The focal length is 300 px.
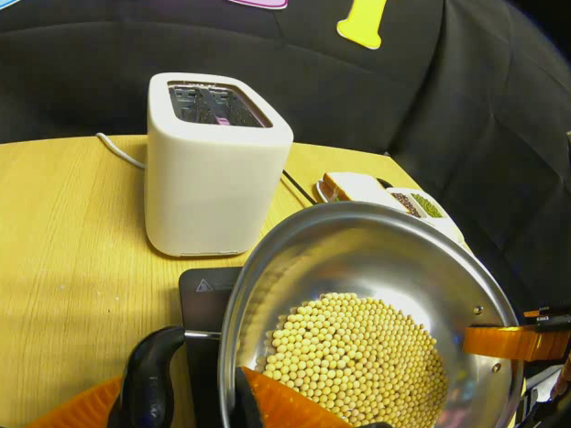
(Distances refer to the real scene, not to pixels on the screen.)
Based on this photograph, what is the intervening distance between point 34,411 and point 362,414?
256 millimetres

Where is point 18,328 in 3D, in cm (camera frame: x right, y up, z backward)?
(-23.1, -11.7, -16.5)

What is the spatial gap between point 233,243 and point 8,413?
294mm

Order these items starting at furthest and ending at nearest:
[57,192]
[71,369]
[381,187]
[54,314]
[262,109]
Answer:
[381,187] > [57,192] > [262,109] > [54,314] > [71,369]

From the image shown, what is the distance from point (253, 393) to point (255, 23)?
26.88 inches

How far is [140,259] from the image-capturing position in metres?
0.281

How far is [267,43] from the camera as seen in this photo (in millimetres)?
557

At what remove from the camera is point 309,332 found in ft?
0.658

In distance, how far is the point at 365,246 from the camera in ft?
0.792

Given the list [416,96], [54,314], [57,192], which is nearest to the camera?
[54,314]

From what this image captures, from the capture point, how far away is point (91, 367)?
0.173 meters

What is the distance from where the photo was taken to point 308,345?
191 mm

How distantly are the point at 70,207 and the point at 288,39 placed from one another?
0.592 metres

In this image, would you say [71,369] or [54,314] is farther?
[54,314]

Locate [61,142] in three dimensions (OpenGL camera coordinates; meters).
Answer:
(-0.385, 0.162, -0.409)

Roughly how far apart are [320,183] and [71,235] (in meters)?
0.359

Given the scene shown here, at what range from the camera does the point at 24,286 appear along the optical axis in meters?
0.200

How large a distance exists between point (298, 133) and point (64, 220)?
62.9 centimetres

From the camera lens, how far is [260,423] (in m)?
0.079

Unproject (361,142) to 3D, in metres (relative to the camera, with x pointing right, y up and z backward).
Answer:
(0.252, 0.252, -0.895)

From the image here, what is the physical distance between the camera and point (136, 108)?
0.548m

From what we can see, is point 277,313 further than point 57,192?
No

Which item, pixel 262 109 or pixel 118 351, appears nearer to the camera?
pixel 118 351
